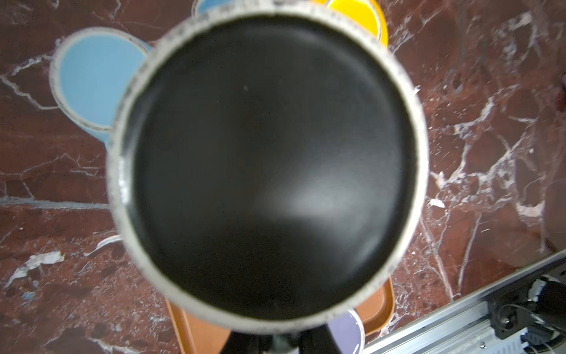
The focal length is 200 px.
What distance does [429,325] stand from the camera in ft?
0.992

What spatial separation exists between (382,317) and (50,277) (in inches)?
15.54

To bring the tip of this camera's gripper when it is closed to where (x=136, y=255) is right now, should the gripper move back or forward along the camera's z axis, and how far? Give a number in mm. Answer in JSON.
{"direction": "back", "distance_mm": 34}

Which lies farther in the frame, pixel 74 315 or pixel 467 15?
pixel 467 15

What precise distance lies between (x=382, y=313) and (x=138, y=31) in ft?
1.453

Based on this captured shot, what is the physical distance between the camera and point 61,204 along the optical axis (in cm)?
20.5

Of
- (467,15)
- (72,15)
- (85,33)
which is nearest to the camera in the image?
(85,33)

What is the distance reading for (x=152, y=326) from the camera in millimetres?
227

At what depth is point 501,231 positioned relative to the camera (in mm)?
325

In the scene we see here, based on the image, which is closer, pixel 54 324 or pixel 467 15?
pixel 54 324

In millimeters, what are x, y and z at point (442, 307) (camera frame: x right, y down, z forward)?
(249, 190, 307)

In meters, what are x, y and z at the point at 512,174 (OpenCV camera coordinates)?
(0.379, -0.003, 0.325)

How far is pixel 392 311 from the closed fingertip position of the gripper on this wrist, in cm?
26.5

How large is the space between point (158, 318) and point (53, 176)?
18.0 centimetres

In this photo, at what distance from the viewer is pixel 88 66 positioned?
4.54 inches

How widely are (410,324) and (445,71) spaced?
0.355m

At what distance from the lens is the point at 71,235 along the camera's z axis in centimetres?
20.8

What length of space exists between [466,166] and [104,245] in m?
0.494

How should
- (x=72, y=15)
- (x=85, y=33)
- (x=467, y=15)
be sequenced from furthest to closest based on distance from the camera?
(x=467, y=15), (x=72, y=15), (x=85, y=33)

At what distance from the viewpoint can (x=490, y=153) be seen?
0.315m

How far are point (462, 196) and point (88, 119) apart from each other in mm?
442

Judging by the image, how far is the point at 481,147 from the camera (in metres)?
0.311

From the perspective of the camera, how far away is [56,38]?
0.199 meters

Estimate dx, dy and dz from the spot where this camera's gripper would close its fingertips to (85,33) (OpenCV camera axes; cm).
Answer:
(-11.3, -12.8, 2.0)

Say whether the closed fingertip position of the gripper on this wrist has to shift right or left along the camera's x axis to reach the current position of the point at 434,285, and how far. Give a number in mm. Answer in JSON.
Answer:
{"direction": "right", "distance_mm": 235}

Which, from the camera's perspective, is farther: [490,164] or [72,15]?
[490,164]

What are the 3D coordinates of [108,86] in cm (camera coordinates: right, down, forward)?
(-10.3, -5.0, 11.8)
